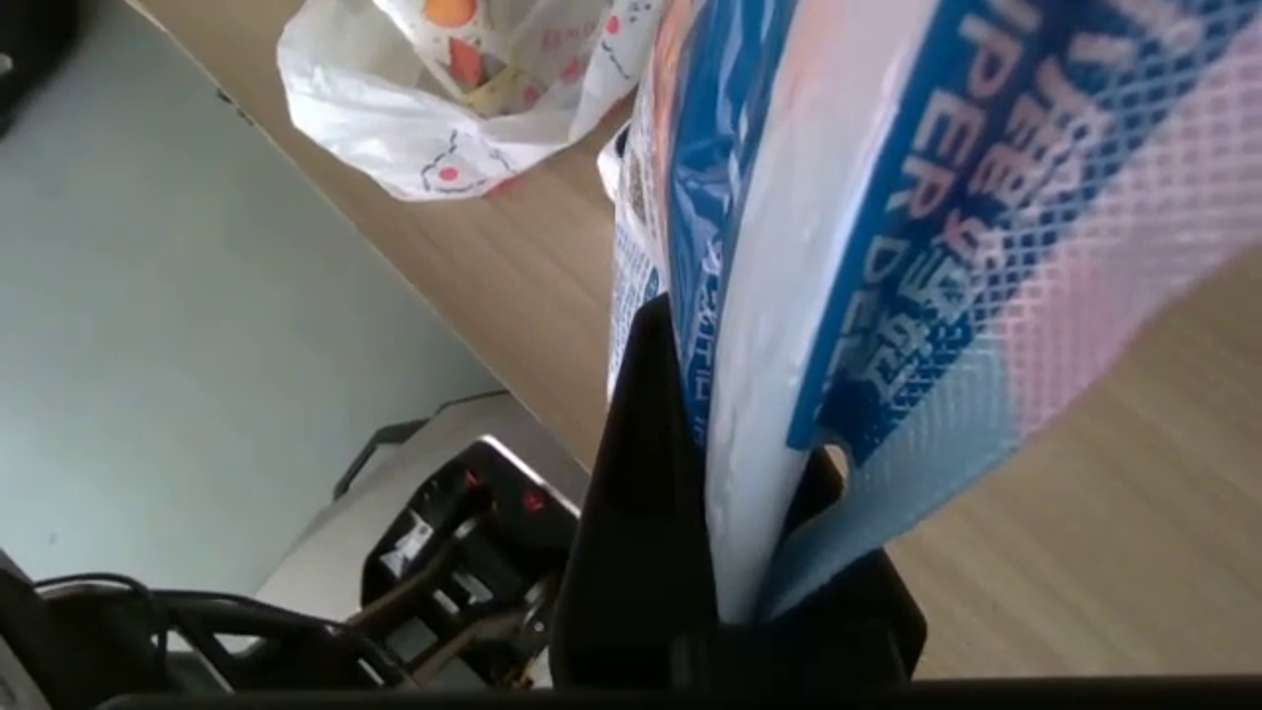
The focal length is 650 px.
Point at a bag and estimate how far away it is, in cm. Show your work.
Position in the image: (422, 97)
Edges: (288, 100), (618, 100)
Span in pixels = 618 − 288 = 330 px
True span ≈ 22.0 cm
Distance from the camera = focal length × true span ÷ span in pixels = 650 × 22.0 ÷ 330 = 43.3 cm
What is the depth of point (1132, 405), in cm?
37.7
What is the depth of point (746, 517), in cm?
6.8
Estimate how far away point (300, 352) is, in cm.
139.9
